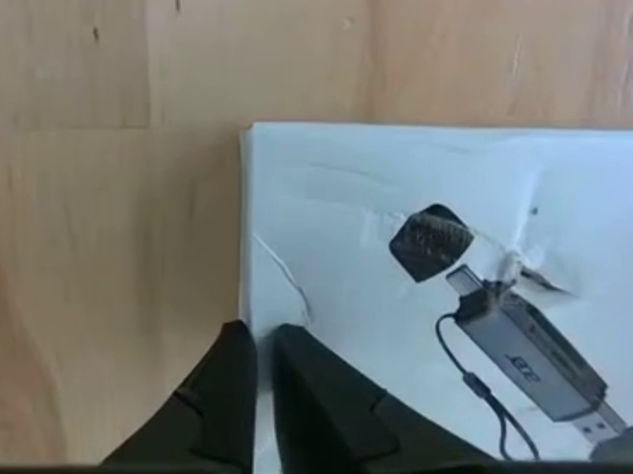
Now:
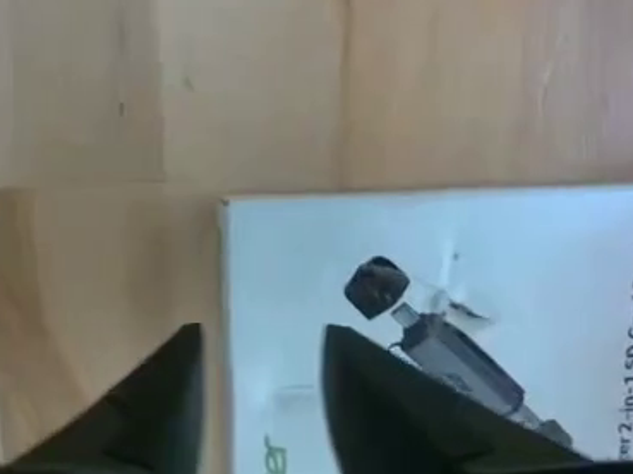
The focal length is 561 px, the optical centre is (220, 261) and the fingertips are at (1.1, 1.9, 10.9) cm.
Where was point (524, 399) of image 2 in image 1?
[605, 395]
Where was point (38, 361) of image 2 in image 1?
[0, 343]
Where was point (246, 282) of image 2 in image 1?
[268, 227]
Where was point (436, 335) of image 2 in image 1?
[500, 309]
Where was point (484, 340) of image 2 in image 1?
[560, 319]
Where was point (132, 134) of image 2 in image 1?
[110, 67]
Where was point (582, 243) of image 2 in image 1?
out of view
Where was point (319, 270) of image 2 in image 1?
[360, 217]
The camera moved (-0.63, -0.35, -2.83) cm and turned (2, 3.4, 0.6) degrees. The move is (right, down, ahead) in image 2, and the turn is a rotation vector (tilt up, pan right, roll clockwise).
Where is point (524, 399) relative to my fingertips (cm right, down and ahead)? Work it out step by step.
In image 1: (605, 395)
Lens distortion: small
With the camera's turn undone = (605, 395) rotated by (-2, -3.4, -0.6) degrees = (562, 407)
Shift in x = 562 - 524 = 38 px
Pixels from centre = 562 - 220 = 342 px
Depth = (focal length * move right - pixels from centre * move ahead) / shift = (561 * (-0.63) - 342 * (-2.83)) / 38 = (-353.43 - (-967.86)) / 38 = 614.43 / 38 = 16.2 cm
Right of the camera = (x - centre x) * depth / focal length = (524 - 220) * 16.2 / 561 = 8.8 cm
Down from the camera = (y - centre y) * depth / focal length = (399 - 261) * 16.2 / 561 = 4.0 cm
Offset = (right, down, depth) - fingertips = (8.8, 4.0, 16.2) - (1.1, 1.9, 10.9) = (7.7, 2.1, 5.3) cm
Between the fingers? no
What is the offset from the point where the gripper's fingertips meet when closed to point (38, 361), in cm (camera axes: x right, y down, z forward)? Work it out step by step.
In image 1: (0, 343)
Lens distortion: small
With the camera's turn undone = (0, 343) rotated by (-2, -3.4, -0.6) degrees = (-40, 368)
Shift in x = -40 - 38 = -78 px
Pixels from centre = -40 - 220 = -260 px
Depth = (focal length * move right - pixels from centre * move ahead) / shift = (561 * (-0.63) - (-260) * (-2.83)) / (-78) = (-353.43 - 735.8) / (-78) = -1089.23 / (-78) = 14.0 cm
Right of the camera = (x - centre x) * depth / focal length = (38 - 220) * 14.0 / 561 = -4.5 cm
Down from the camera = (y - centre y) * depth / focal length = (361 - 261) * 14.0 / 561 = 2.5 cm
Offset = (right, down, depth) - fingertips = (-4.5, 2.5, 14.0) - (1.1, 1.9, 10.9) = (-5.6, 0.6, 3.1) cm
Between the fingers? no
